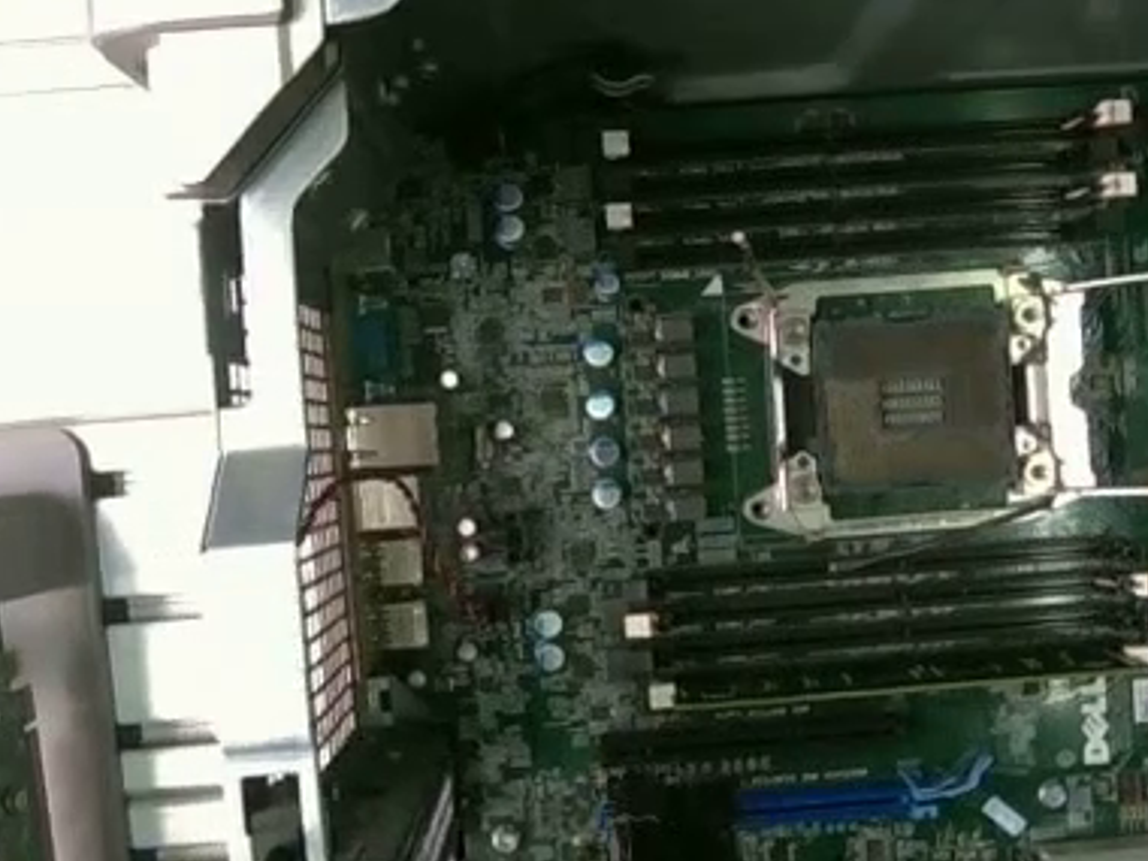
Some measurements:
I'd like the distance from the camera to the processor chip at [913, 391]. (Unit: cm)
35.2 cm
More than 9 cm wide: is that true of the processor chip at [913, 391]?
Nope
